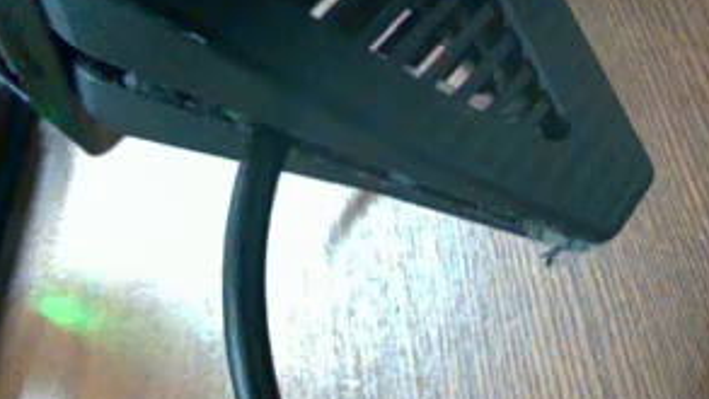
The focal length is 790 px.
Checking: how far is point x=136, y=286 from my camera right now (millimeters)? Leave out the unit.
297

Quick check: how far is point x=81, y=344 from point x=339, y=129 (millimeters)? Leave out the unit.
233

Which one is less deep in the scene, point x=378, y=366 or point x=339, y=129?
point x=339, y=129

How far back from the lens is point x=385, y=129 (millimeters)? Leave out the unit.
98

